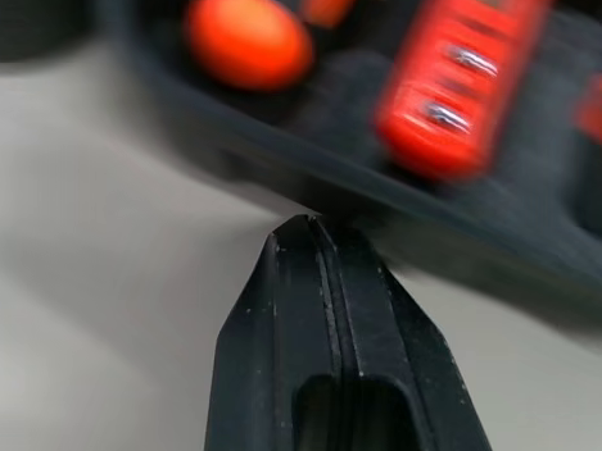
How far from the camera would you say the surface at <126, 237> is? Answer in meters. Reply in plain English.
The distance from the camera to the surface at <126, 237> is 0.101 meters.
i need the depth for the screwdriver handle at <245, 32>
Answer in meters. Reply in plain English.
The range from the camera to the screwdriver handle at <245, 32> is 0.090 meters.
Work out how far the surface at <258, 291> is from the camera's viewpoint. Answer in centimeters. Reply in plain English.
In camera coordinates, the surface at <258, 291> has a depth of 7.6 centimeters.
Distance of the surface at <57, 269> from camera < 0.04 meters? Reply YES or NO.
NO
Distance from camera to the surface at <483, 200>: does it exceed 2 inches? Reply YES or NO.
YES
